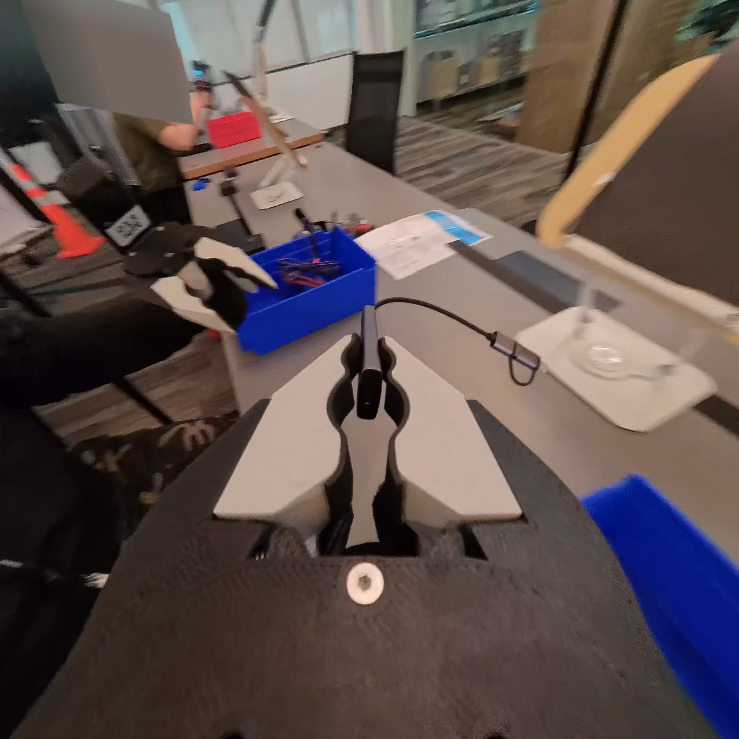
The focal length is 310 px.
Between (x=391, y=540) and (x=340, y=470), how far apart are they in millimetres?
345

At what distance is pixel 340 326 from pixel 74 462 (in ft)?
1.479

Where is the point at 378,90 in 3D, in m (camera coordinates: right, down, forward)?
(0.041, -1.310, 1.457)

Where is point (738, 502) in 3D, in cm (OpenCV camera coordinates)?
(40.9, 14.8, 34.4)

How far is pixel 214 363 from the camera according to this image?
5.475 ft

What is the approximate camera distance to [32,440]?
363 mm

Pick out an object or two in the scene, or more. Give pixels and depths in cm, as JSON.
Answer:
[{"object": "blue bin", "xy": [308, 308], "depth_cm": 57.6}, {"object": "grey hub", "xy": [370, 360], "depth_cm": 11.9}]

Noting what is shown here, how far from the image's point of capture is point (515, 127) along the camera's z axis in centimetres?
317.8

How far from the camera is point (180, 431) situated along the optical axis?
0.550m

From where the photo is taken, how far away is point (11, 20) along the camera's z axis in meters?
2.153

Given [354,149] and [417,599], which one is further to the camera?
[354,149]

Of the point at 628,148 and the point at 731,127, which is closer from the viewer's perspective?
the point at 731,127

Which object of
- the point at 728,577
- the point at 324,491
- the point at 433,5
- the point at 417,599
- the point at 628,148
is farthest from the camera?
the point at 433,5

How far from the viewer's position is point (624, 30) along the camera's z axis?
237.5 centimetres

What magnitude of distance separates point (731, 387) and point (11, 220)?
1.205 metres

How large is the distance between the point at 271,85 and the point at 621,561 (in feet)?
18.173

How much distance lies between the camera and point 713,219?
1.056ft

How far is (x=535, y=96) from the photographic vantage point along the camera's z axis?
2.803 metres
